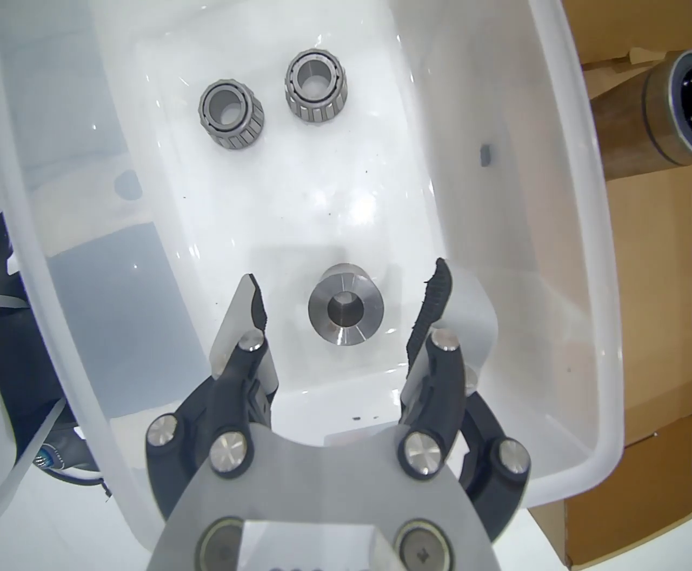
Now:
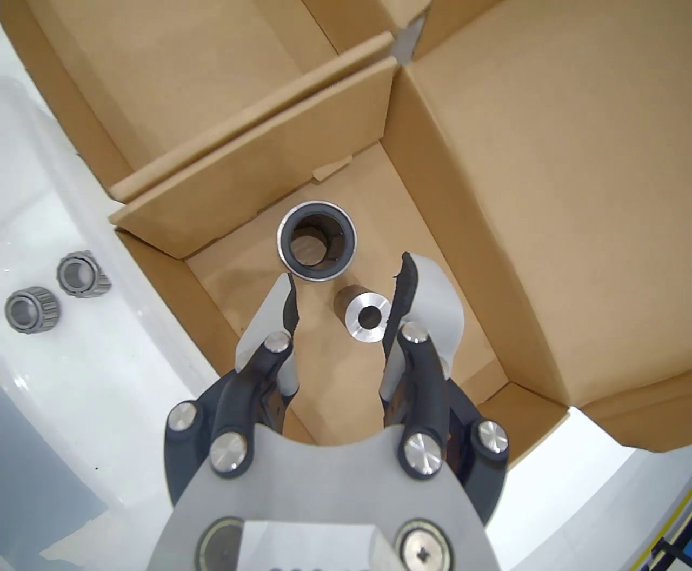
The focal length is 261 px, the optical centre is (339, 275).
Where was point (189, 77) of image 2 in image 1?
out of view
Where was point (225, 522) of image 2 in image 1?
on the gripper
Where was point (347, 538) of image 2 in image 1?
on the gripper
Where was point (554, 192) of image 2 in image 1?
out of view
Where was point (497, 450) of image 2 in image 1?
on the gripper
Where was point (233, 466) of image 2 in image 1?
on the gripper
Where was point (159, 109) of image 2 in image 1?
out of view
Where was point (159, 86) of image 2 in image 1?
out of view
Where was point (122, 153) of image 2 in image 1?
out of view
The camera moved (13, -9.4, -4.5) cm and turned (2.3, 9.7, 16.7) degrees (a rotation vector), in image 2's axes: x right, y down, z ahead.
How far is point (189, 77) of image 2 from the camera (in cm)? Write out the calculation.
Match in image 1: out of view, so can't triangulate
Depth by eye ~ 20.1 cm
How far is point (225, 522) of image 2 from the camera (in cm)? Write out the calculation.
Match in image 1: it moves with the camera, so can't triangulate
Depth by eye ~ 4.8 cm
